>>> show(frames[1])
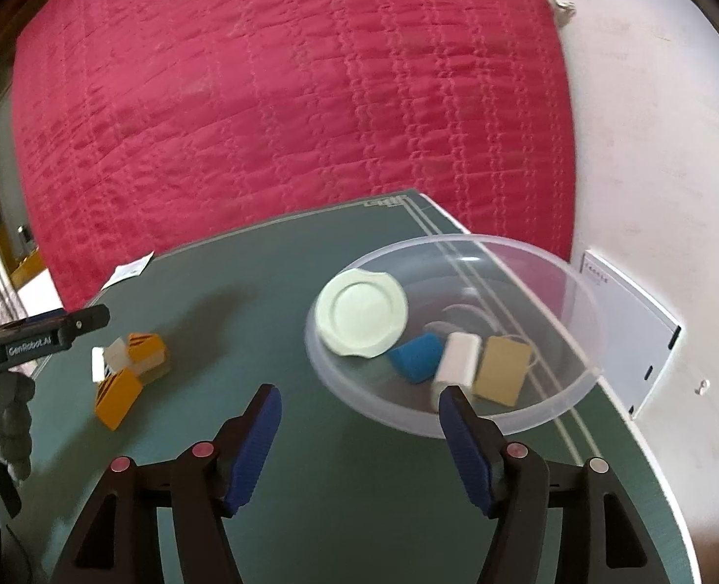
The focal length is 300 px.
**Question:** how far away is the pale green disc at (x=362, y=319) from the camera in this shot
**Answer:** 22.1 centimeters

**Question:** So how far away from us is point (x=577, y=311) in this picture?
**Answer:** 19.6 centimeters

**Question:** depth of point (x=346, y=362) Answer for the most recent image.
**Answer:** 21.4 centimeters

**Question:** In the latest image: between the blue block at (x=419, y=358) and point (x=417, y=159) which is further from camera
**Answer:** point (x=417, y=159)

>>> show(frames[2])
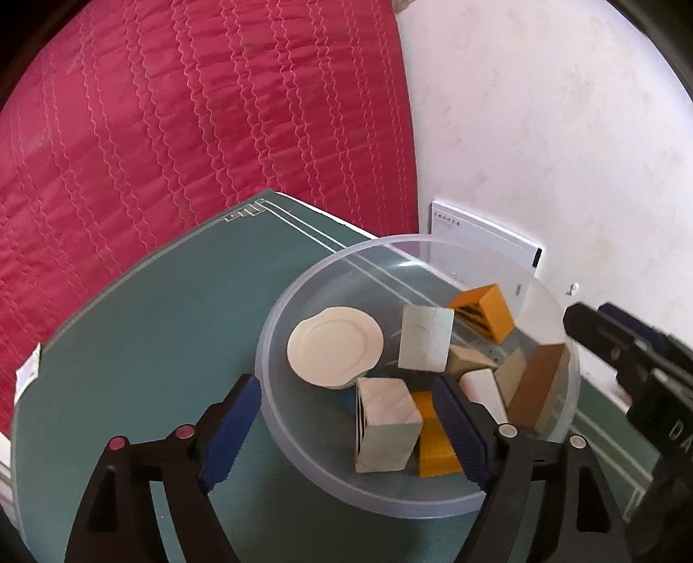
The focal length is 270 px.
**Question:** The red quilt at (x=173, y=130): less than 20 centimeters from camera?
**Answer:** no

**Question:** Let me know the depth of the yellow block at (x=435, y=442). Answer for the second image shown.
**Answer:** 12.7 centimeters

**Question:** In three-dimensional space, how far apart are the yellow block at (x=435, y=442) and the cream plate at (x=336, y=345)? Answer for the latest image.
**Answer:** 9.1 centimeters

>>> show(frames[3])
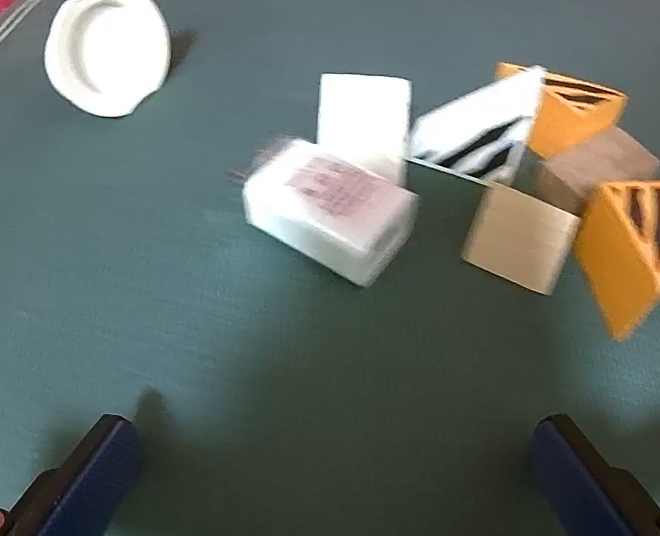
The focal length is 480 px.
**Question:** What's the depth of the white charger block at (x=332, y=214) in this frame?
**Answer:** 13.0 centimeters

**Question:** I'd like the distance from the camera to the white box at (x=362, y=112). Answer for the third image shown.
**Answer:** 16.5 centimeters

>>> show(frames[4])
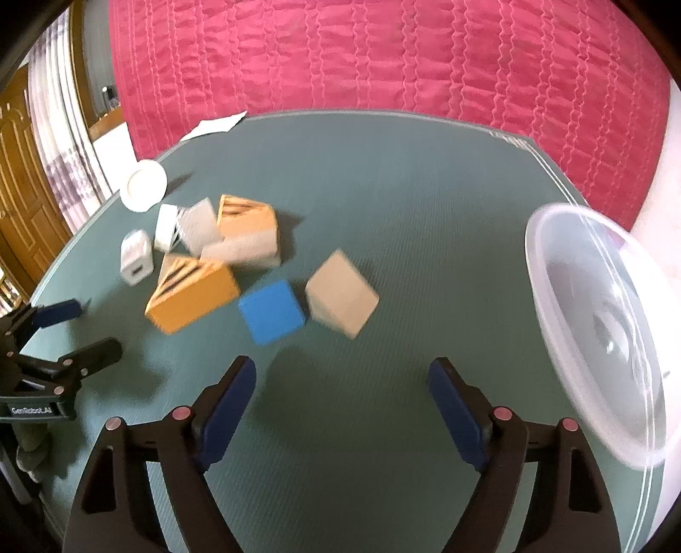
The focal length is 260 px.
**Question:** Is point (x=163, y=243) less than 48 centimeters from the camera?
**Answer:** yes

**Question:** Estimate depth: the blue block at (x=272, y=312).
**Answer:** 13.8 centimeters

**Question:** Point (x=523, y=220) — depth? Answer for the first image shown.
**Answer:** 70.6 centimeters

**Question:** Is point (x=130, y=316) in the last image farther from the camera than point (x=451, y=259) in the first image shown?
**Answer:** no

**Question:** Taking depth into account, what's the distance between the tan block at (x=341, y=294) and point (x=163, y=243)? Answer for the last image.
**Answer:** 18.0 centimeters

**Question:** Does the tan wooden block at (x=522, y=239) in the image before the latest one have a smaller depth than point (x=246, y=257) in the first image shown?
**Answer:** yes

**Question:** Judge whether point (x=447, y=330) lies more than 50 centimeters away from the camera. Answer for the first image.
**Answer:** no

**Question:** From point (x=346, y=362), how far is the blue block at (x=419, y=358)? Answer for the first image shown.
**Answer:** 5.3 centimeters

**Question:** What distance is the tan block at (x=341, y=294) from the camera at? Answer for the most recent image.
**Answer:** 13.6 centimeters

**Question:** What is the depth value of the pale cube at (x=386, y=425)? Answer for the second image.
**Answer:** 12.0 centimeters

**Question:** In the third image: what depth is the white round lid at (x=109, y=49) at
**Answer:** 19.6 centimeters

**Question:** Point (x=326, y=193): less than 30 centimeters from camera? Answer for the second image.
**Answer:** no

